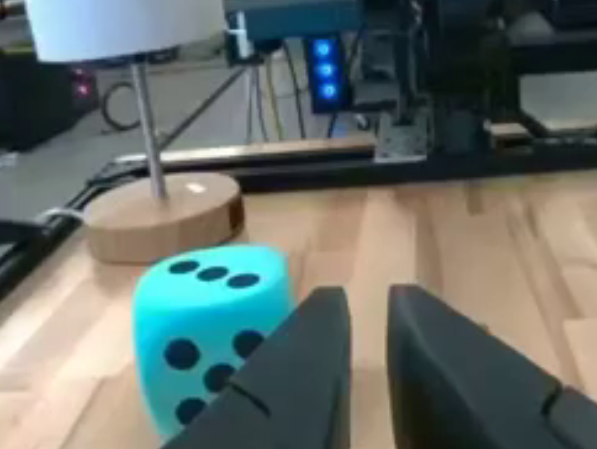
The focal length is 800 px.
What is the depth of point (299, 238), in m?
0.66
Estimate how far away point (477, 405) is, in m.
0.07
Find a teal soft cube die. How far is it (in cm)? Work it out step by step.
Position in the image: (215, 294)
Edges: (141, 374), (268, 246)
Size in the image = sqrt((268 - 141)^2 + (374 - 246)^2) = 180 px
Actual size: about 9.4 cm
Depth = focal length * actual size / size in the image = 800 * 9.4 / 180 = 41.8 cm
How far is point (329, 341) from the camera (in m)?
0.09
